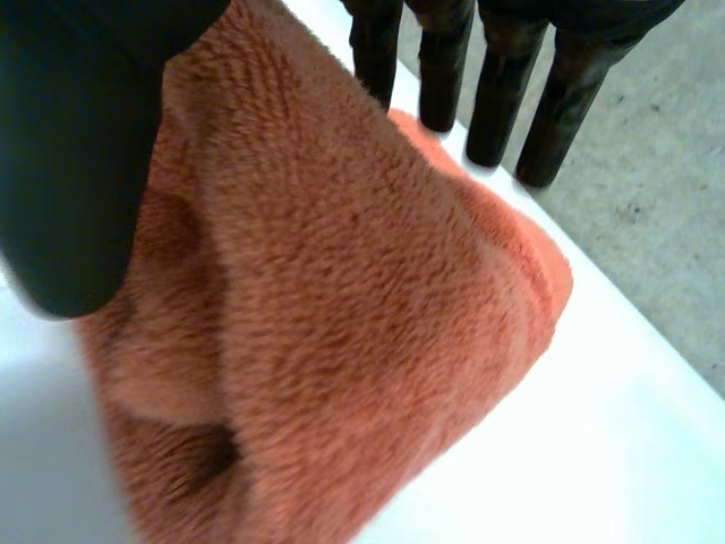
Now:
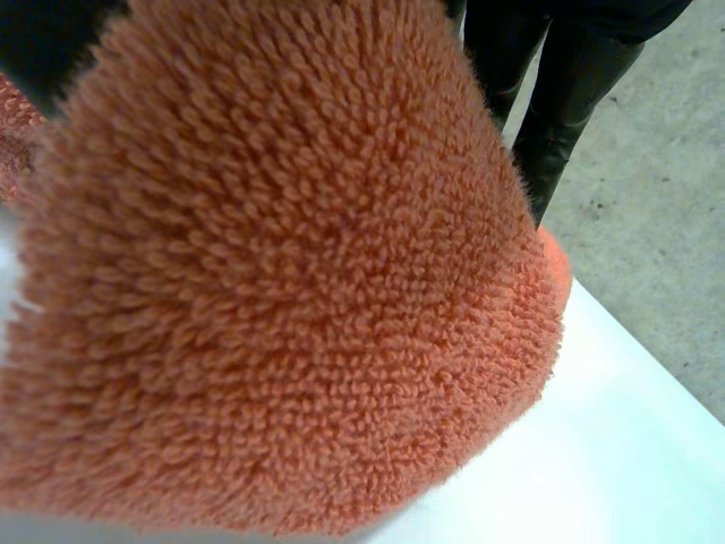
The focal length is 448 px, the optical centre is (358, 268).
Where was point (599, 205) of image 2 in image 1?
[636, 210]
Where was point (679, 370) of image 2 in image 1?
[707, 371]
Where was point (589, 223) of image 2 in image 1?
[625, 227]
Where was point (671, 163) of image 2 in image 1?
[710, 172]
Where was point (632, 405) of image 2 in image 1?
[655, 398]
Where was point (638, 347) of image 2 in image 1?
[667, 347]
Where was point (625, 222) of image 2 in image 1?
[661, 227]
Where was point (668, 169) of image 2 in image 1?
[707, 177]
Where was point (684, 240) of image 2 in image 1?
[719, 247]
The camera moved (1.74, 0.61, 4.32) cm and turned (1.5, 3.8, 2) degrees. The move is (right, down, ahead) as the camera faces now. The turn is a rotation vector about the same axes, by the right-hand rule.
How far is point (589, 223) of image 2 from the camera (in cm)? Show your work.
Match in image 1: (625, 227)
Lens distortion: small
Corrected for the turn = (625, 227) rotated by (-1.5, -3.8, -2) degrees = (584, 232)
Parallax in y = 232 - 223 = 9 px, too small to triangulate
Estimated depth ≈ 52.1 cm
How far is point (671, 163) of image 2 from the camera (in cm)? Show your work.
Match in image 1: (710, 172)
Lens distortion: small
Corrected for the turn = (710, 172) rotated by (-1.5, -3.8, -2) degrees = (659, 177)
Parallax in y = 177 - 163 = 14 px
Pixels from centre = 177 - 268 = -91 px
Depth = (focal length · move down - pixels from centre · move ahead) / parallax = (448 · 0.61 - (-91) · 4.32) / 14 = (273.28 - (-393.12)) / 14 = 666.4 / 14 = 47.6 cm
